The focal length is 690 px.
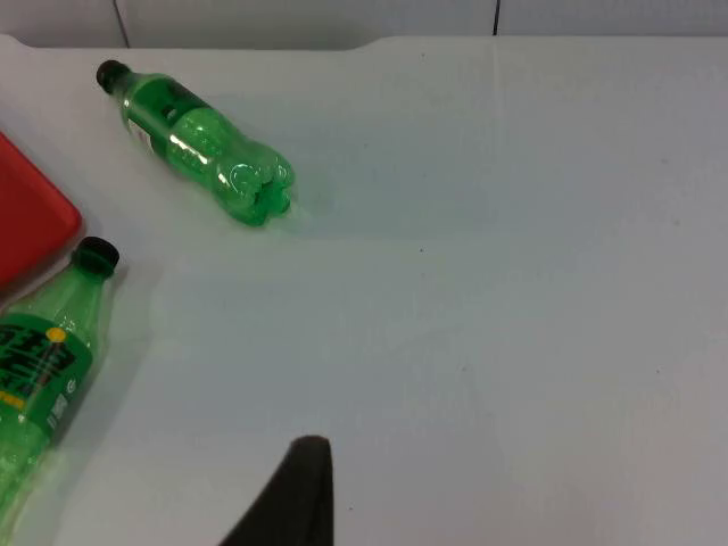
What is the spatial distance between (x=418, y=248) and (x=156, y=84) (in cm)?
25.8

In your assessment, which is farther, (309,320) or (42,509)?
(309,320)

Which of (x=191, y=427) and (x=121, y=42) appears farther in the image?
(x=121, y=42)

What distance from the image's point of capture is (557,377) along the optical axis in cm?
45.5

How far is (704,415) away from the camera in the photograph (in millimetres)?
435

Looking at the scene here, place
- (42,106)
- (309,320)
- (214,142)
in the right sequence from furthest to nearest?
(42,106) → (214,142) → (309,320)

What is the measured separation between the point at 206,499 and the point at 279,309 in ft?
0.475

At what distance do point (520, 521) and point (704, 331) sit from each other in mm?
195

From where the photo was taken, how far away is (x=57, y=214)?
1.834ft

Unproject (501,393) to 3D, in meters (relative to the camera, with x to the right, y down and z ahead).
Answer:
(0.089, 0.065, 0.449)

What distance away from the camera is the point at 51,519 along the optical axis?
0.404m

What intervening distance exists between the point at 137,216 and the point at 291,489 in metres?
0.510

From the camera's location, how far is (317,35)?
0.745 metres

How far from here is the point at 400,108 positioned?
65.0cm

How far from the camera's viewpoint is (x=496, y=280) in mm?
511

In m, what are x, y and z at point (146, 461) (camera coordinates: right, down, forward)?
(-0.132, 0.103, 0.426)

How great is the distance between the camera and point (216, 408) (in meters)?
0.448

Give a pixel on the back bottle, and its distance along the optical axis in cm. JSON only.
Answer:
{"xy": [195, 141], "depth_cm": 54.2}
